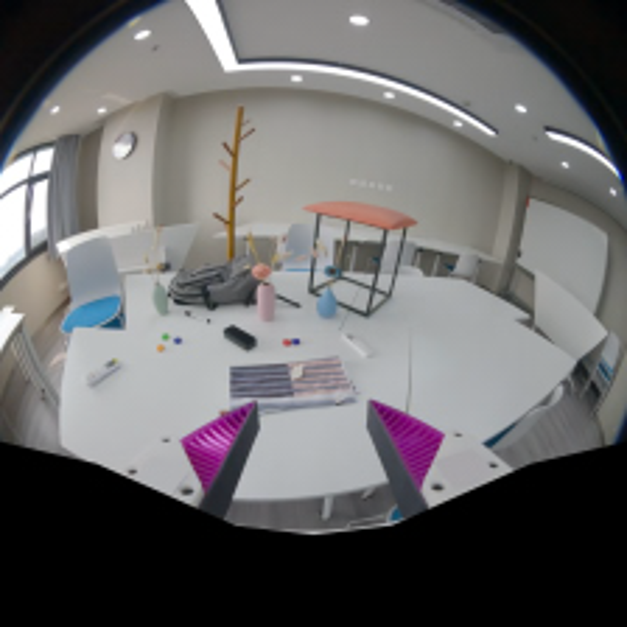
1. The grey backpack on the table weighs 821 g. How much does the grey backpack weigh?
The grey backpack weighs 821 g.
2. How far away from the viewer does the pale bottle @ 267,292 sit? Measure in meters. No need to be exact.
0.9 m
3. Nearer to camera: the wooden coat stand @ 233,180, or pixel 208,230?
The wooden coat stand @ 233,180
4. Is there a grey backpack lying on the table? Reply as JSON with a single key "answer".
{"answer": "yes"}
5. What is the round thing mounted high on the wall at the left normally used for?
It is a clock, used for telling the time.
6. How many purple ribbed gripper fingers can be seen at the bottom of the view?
Two fingers
